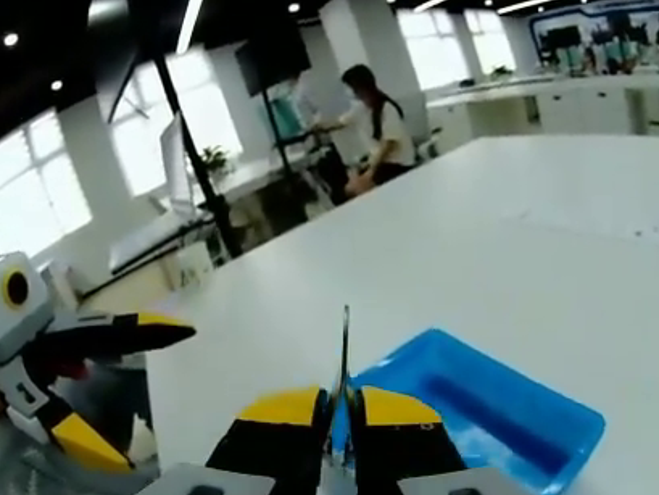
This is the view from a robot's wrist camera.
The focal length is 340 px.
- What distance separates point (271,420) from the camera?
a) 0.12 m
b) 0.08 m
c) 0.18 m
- b
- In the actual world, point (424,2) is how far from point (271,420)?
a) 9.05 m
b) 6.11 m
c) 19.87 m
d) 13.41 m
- b
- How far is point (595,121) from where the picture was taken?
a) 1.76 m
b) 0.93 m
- a
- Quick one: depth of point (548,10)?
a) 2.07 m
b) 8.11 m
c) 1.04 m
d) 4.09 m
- d
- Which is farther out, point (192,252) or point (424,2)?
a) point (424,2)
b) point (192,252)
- a
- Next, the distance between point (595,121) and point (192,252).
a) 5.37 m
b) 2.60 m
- b
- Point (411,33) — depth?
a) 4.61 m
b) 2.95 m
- a
